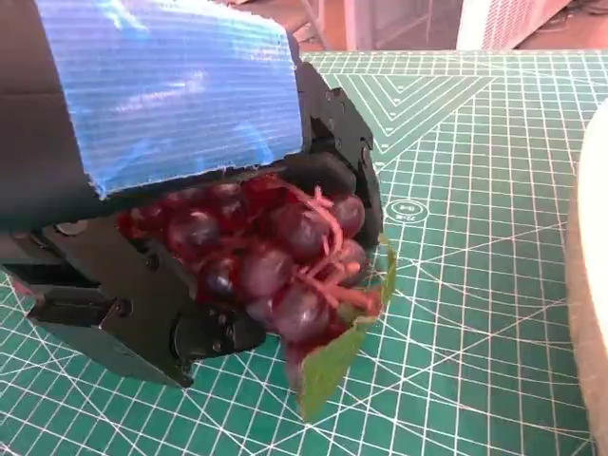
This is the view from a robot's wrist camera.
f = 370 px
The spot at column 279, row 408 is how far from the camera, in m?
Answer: 0.126 m
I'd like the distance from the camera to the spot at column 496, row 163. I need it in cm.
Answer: 19.4 cm
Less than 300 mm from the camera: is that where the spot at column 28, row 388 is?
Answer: yep
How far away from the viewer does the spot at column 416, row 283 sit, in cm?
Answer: 15.2 cm
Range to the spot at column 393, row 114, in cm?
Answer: 23.7 cm
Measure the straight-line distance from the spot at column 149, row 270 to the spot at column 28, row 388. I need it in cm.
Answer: 10.9 cm
